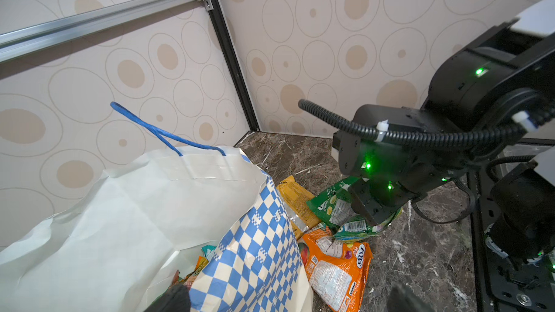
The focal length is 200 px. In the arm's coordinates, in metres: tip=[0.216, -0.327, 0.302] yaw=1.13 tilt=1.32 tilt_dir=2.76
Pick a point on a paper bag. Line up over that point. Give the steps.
Paper bag: pixel (95, 233)
Spot straight below the gripper: below the picture
Error right in the picture ≈ -0.297 m
Error up in the picture ≈ 0.128 m
Picture right, in the arm's axes = (cos(yaw), sin(yaw)) = (cos(1.13), sin(1.13)) = (0.427, 0.904)
Picture up, in the arm's axes = (-sin(yaw), cos(yaw)) = (-0.904, 0.427)
Move = error right × picture right + error up × picture up = -0.297 × (0.427, 0.904) + 0.128 × (-0.904, 0.427) = (-0.243, -0.214) m
New position = tip + move = (0.216, -0.327) + (-0.243, -0.214) = (-0.027, -0.541) m
Distance to move = √((-0.243)² + (-0.214)²) = 0.324 m
Lined up before moving (within 0.02 m)? 0.324 ≥ 0.02, so no
